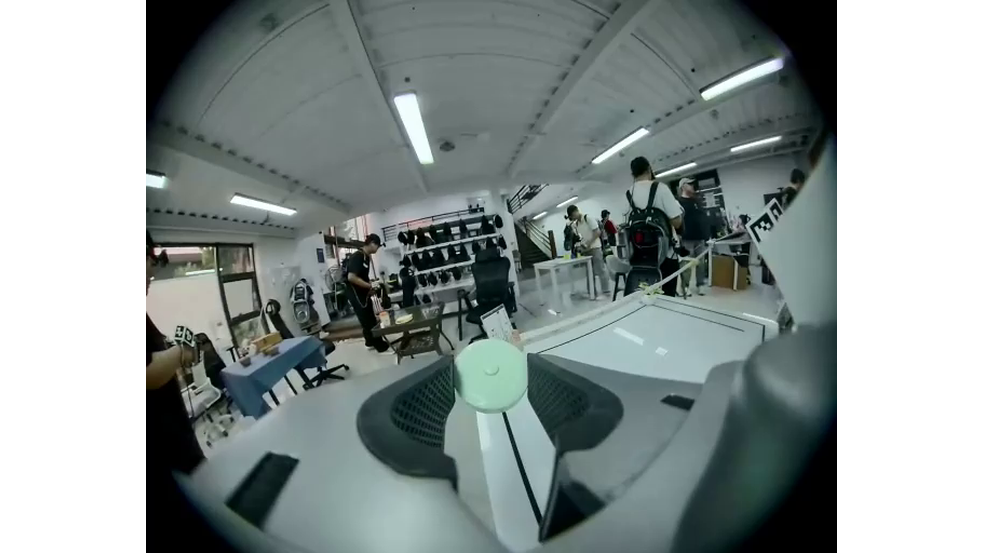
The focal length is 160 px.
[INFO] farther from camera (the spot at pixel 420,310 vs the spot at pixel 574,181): The spot at pixel 574,181
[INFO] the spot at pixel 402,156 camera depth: 2.04 m
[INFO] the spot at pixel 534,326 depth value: 2.23 m
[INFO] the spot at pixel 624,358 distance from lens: 0.29 m
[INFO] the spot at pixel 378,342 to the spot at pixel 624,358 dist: 2.78 m
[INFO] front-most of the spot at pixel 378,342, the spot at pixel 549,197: The spot at pixel 378,342
